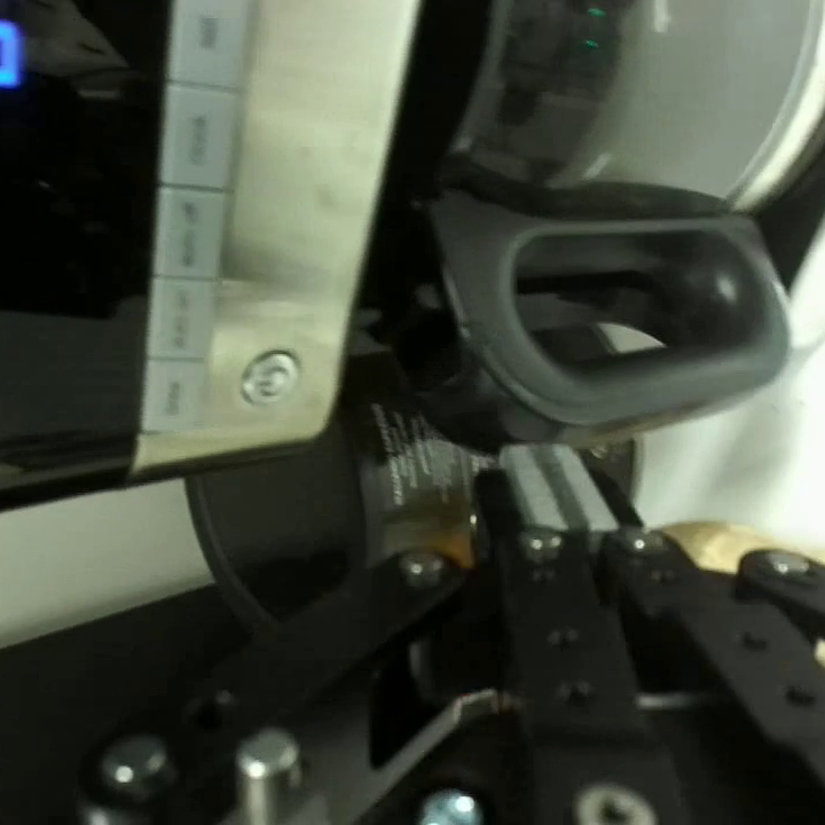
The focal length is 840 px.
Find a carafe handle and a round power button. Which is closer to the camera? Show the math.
Carafe handle: pixel (651, 371), depth ≈ 23.5 cm
Round power button: pixel (270, 376), depth ≈ 18.1 cm
Depths: 18.1 < 23.5
Answer: round power button
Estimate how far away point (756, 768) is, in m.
0.087
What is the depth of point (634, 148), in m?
0.240
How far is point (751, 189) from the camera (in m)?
0.266
